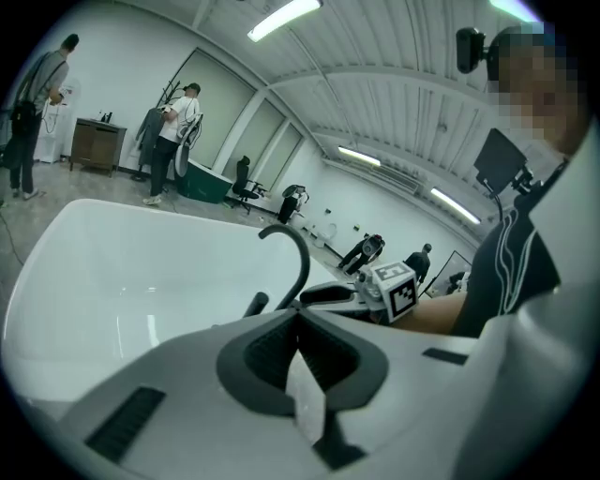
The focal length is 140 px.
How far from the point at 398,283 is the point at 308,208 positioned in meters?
4.53

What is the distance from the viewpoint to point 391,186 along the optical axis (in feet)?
9.48

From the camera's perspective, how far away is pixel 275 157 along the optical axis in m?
3.23

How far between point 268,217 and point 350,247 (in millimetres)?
2328

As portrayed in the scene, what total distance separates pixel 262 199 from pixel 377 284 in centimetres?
368.0

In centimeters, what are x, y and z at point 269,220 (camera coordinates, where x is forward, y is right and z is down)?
(323.8, -67.1, -43.2)

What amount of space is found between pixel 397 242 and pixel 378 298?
3.79m

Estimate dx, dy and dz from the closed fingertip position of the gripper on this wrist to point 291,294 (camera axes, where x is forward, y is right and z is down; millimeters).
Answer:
(197, -24, 73)

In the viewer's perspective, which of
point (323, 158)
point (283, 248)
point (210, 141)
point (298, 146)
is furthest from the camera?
point (323, 158)

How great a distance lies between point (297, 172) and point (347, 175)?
59.11 inches

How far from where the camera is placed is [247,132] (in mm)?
2453

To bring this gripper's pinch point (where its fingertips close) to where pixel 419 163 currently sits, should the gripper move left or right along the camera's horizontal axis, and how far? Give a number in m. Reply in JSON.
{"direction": "right", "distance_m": 2.086}

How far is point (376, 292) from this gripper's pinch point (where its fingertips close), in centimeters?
14.3

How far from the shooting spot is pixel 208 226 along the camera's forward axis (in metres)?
0.70

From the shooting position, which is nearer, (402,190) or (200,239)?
(200,239)

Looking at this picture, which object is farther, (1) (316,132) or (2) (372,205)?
(2) (372,205)

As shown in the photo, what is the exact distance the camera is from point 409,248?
9.718ft

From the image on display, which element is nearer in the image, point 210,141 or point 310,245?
point 210,141

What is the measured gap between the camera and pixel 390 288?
16.9 centimetres

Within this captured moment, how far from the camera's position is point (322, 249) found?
3595 millimetres

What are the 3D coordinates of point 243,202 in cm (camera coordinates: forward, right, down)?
(292.0, -120.1, -79.4)

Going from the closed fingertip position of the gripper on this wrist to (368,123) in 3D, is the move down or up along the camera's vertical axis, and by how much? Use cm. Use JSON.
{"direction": "up", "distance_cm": 208.8}

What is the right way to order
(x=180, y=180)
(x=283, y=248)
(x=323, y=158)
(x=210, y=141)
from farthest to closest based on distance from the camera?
(x=323, y=158)
(x=210, y=141)
(x=180, y=180)
(x=283, y=248)

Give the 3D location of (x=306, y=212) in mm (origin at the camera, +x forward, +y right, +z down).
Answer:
(4595, 257, -889)

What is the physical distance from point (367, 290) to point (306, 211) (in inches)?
177.39

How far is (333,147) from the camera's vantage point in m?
3.55

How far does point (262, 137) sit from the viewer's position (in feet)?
8.94
